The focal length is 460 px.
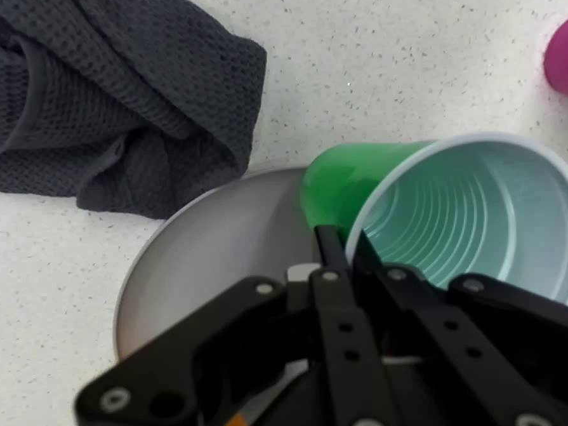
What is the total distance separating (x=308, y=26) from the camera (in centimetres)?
28.5

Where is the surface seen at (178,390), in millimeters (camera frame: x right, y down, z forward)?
(-19, 32, 82)

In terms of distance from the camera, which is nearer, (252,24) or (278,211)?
(252,24)

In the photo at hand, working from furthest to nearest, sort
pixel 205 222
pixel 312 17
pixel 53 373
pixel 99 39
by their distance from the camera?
pixel 53 373 > pixel 205 222 > pixel 312 17 > pixel 99 39

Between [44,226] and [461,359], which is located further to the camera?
[44,226]

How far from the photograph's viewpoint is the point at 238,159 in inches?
10.16

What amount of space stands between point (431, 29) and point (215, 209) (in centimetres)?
18.4

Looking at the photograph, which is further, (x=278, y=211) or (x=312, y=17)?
(x=278, y=211)

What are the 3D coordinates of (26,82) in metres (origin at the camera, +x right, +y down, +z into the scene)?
(-0.118, -0.060, 0.205)

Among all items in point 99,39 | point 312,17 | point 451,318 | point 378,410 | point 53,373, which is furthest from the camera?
point 53,373

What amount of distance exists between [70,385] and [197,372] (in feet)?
1.03

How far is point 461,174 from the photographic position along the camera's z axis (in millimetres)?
205

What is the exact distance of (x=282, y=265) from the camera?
34.8 cm

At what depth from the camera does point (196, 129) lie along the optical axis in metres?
0.25

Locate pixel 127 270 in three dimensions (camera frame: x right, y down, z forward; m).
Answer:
(-0.111, 0.041, 0.322)

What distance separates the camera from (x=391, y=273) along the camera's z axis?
133 millimetres

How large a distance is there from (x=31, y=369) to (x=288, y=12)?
0.31 metres

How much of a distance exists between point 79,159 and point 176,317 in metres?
0.14

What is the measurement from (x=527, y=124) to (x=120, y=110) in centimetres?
29.1

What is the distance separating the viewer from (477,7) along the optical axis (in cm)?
30.8

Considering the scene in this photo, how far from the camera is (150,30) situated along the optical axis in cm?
22.8

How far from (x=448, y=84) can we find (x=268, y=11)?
136mm

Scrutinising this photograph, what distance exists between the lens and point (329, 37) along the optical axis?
0.29 metres
